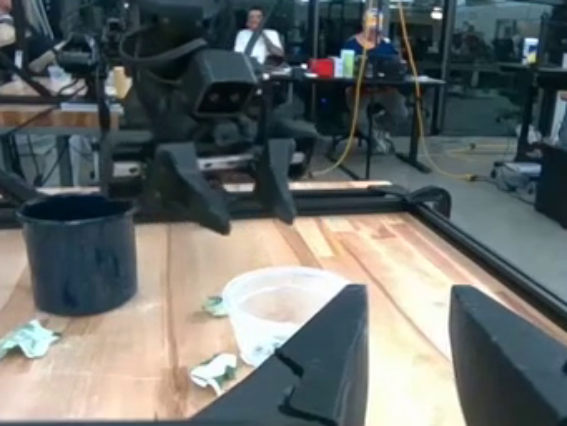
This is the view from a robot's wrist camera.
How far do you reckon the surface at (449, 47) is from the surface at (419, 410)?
458 cm.
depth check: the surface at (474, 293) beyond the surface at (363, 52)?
No.
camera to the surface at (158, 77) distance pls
43 cm.
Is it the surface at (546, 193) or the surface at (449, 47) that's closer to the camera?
The surface at (546, 193).
